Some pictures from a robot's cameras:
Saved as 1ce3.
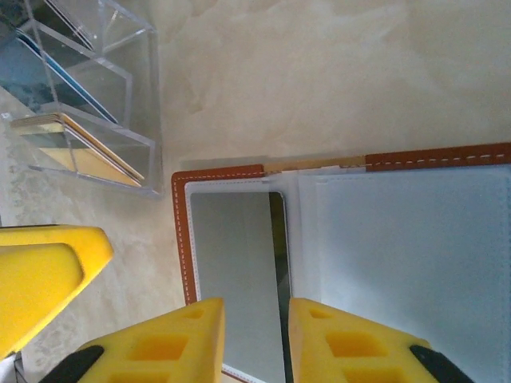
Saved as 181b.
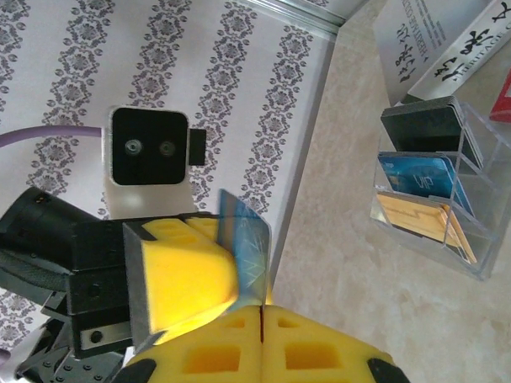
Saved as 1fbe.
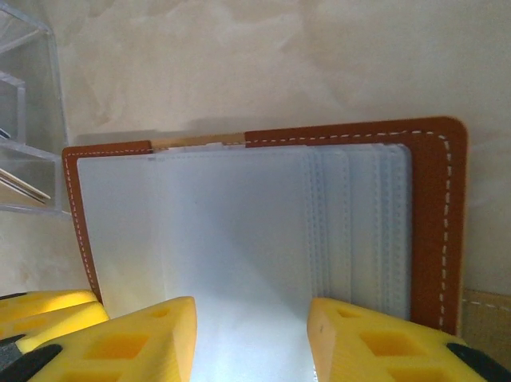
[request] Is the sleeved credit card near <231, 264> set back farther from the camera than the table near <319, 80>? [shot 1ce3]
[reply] Yes
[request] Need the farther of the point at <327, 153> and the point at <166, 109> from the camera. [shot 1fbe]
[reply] That's the point at <166, 109>.
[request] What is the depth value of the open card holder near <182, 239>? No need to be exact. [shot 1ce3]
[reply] I'd estimate 17 centimetres.
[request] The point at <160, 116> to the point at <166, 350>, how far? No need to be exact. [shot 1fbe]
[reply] That's roughly 9 centimetres.
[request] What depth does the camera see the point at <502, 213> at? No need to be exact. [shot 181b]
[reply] Looks like 24 centimetres.
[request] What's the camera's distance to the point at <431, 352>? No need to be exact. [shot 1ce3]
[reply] I'd estimate 6 centimetres.
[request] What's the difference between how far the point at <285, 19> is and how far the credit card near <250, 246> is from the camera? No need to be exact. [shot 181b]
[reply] Approximately 60 centimetres.
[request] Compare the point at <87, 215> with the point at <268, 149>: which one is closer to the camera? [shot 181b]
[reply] It looks like the point at <87, 215> is nearer.
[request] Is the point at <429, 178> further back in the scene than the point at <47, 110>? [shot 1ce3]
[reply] No
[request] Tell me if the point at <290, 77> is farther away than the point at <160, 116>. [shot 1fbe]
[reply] No
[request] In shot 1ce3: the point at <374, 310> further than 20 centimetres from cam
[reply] No
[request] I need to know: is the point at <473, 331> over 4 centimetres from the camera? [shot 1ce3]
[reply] Yes
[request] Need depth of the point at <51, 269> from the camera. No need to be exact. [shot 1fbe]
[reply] The depth is 19 centimetres.
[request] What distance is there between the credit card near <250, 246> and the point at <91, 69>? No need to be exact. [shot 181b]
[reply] Straight line: 66 centimetres.
